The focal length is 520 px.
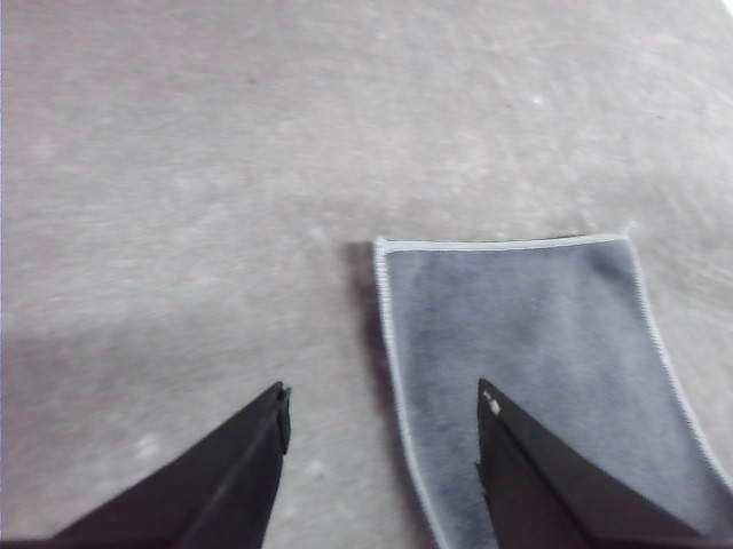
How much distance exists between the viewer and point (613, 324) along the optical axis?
0.400 metres

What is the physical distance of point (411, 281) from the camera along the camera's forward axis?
0.333m

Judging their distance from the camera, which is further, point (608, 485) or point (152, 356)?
point (152, 356)

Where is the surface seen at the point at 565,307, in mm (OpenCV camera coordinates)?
(136, 25, 385)

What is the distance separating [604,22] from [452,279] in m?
0.469

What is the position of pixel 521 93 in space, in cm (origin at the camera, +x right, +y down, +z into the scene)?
(13.0, -16.7, 48.3)

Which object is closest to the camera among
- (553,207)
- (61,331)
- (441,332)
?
(61,331)

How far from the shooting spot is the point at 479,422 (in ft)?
0.378

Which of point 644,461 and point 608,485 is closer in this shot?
point 608,485

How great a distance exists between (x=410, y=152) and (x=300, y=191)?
0.100 meters

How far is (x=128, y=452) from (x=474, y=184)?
29.0 centimetres

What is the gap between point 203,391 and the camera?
0.818 ft

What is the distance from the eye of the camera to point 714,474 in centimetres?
37.7

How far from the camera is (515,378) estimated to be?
13.21 inches

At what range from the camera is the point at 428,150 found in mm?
394

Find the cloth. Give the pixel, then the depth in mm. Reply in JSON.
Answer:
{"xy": [538, 355], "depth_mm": 352}

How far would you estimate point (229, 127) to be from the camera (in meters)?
0.321

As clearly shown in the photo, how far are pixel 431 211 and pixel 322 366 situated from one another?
5.69 inches
